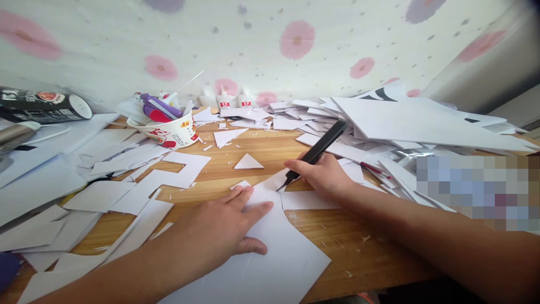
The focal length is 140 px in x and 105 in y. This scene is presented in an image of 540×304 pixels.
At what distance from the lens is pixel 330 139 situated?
0.202 m

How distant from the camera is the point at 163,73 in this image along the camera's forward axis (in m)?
0.382

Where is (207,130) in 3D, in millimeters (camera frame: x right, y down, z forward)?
(-184, -83, 401)

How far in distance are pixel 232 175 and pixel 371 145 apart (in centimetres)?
34.6

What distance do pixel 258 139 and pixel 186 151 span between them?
0.593ft

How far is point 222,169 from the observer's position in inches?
11.23

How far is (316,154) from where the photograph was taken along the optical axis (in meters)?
0.211

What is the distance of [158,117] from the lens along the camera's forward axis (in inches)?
9.46

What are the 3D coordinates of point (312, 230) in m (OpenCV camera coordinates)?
(0.061, 0.152, 0.204)

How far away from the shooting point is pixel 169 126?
0.902 feet

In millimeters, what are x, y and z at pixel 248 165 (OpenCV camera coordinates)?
(-45, 38, 293)

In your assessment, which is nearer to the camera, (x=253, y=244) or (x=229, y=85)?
(x=253, y=244)

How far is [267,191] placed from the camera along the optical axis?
0.246 meters

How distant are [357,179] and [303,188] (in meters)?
0.112

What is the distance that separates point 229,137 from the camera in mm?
378

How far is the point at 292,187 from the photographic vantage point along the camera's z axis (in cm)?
25.5

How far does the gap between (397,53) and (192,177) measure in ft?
2.447

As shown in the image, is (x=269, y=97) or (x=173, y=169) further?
(x=269, y=97)

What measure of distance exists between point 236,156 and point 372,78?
610mm

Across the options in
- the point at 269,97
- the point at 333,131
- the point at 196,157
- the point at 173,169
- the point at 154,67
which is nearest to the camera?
the point at 333,131

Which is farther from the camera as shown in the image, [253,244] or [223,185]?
[223,185]

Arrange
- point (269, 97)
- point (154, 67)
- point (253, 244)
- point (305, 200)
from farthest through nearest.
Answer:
point (269, 97), point (154, 67), point (305, 200), point (253, 244)

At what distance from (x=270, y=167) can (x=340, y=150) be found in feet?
0.569
